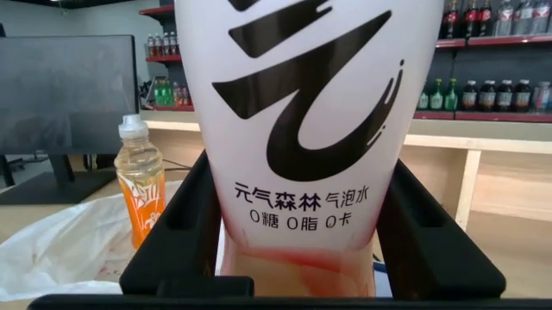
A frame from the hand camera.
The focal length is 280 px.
So how far away from us is the surface at (151,151) in this picture?
[1] 42 centimetres [2] 65 centimetres [3] 28 centimetres [4] 99 centimetres
[1]
Is the surface at (42,257) nearer to the camera than the surface at (458,267), or the other way round?
[1] the surface at (458,267) [2] the surface at (42,257)
[1]
Tell me how far into the scene the surface at (478,227) sits, measured from the camera.
[1] 75 centimetres [2] 32 centimetres [3] 49 centimetres [4] 116 centimetres
[3]
What's the z-distance of the surface at (366,164) from the camera?
[1] 14 centimetres [2] 7 centimetres [3] 4 centimetres
[2]
How far is the surface at (28,28) from where the picture was taken?
[1] 365 centimetres [2] 242 centimetres
[2]
Along the viewing direction, how far away is the surface at (28,202)?
[1] 32 centimetres [2] 69 centimetres [3] 15 centimetres
[2]
